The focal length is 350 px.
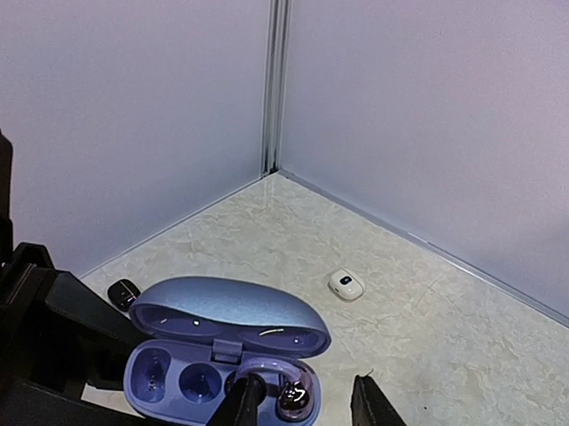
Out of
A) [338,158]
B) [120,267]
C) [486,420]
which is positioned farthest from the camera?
[338,158]

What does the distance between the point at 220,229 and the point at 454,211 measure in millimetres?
428

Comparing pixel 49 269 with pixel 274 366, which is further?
pixel 49 269

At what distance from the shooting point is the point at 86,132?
0.47 meters

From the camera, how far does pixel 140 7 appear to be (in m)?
0.43

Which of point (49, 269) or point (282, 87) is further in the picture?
point (282, 87)

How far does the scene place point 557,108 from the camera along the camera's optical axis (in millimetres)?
394

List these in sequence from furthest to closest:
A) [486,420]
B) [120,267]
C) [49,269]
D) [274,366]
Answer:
[120,267]
[486,420]
[49,269]
[274,366]

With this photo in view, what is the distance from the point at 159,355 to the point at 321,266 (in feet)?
1.60

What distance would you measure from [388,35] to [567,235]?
45.5 centimetres

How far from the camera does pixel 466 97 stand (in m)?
0.49

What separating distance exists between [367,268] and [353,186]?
20.6cm

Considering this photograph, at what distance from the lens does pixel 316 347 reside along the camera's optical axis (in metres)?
0.10

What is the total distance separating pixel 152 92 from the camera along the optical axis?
20.82 inches

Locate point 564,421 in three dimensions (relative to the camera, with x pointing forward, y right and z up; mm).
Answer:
(329, 396, -301)

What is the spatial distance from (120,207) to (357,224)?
17.40 inches

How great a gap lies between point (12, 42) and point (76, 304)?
0.41 meters

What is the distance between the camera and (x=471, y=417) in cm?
36.0

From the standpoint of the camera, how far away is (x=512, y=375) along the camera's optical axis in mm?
404

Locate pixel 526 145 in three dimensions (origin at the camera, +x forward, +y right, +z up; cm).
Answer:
(45.2, 37.4, 10.6)

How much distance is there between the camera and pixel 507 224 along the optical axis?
0.53 metres

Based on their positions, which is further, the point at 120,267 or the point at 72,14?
the point at 120,267

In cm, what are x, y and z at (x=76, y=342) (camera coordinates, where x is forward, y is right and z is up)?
(12.2, -8.7, -5.3)
